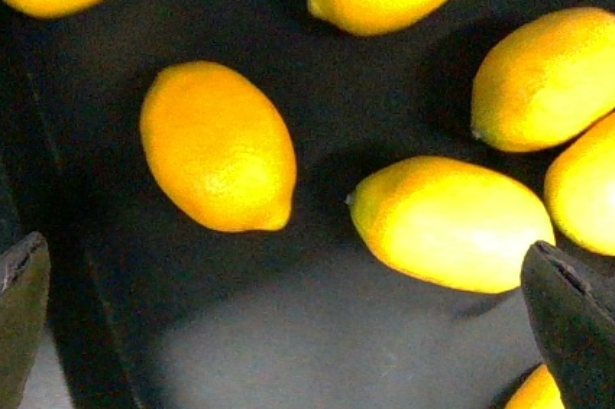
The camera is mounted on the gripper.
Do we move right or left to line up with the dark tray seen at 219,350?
left
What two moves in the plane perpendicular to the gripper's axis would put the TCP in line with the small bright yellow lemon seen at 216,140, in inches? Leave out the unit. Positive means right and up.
-0.7, -2.1
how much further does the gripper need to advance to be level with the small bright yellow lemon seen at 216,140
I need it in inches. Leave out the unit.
5.1
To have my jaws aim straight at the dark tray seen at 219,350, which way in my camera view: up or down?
down
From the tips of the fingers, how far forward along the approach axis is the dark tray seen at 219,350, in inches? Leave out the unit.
3.8
